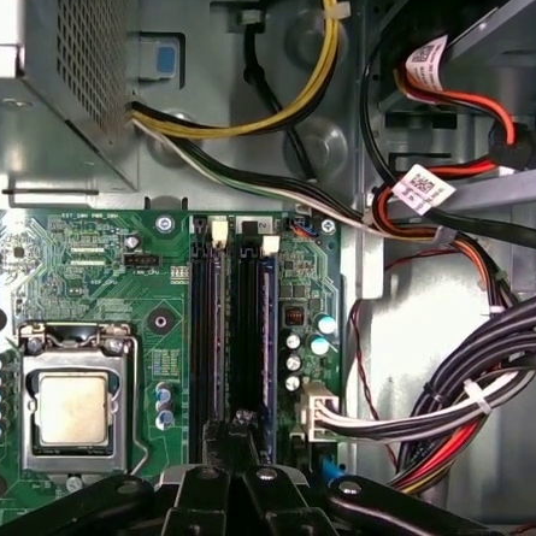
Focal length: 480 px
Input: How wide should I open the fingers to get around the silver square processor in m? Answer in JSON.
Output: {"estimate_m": 0.030}
